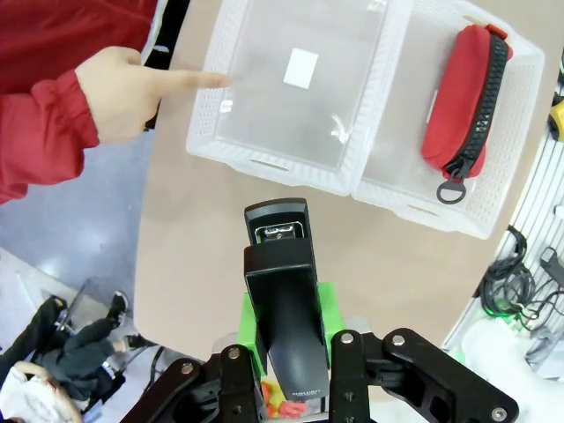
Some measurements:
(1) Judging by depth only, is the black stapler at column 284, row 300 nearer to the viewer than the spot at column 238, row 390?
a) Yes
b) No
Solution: b) No
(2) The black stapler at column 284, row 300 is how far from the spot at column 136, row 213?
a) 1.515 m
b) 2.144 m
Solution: a) 1.515 m
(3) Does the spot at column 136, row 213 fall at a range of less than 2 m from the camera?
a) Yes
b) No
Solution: a) Yes
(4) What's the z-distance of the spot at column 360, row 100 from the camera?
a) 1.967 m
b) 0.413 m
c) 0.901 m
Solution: b) 0.413 m
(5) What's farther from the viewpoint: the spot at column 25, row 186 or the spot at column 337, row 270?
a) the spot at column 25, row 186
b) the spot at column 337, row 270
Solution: b) the spot at column 337, row 270
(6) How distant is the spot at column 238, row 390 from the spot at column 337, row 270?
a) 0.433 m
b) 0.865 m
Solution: a) 0.433 m
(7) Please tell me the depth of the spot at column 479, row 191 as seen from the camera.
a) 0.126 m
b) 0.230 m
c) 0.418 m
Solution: c) 0.418 m
